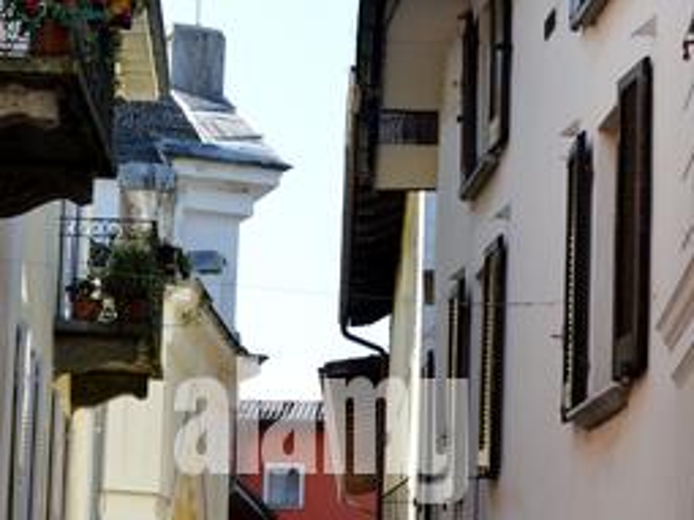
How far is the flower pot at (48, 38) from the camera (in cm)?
1425.0
